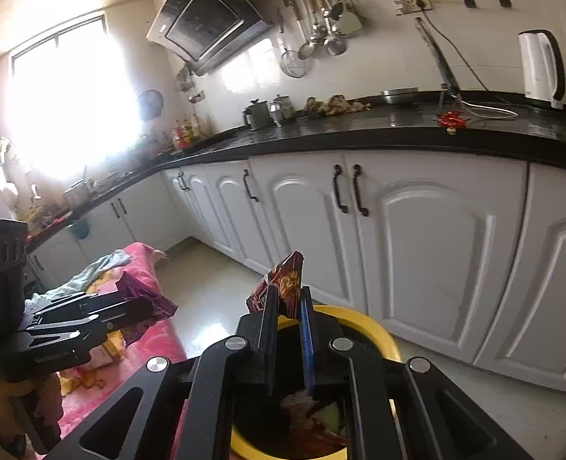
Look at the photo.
Range to the spot at (x=397, y=396)?
a) 0.04 metres b) 0.06 metres
b
How much distance separates the camera from the spot at (x=193, y=285)?
a) 1.50 metres b) 0.94 metres
a
Depth reading at the spot at (x=195, y=184)?
a) 0.73 metres b) 1.33 metres
b
how far away is the spot at (x=183, y=303) from the camera in this shot
a) 1.37 metres b) 1.99 metres
a
What's the distance to the spot at (x=372, y=140) from the camera position?
a) 0.21 metres b) 0.30 metres c) 0.44 metres
c
which one is more distant the spot at (x=318, y=359) or the spot at (x=200, y=280)
a) the spot at (x=318, y=359) b) the spot at (x=200, y=280)
b
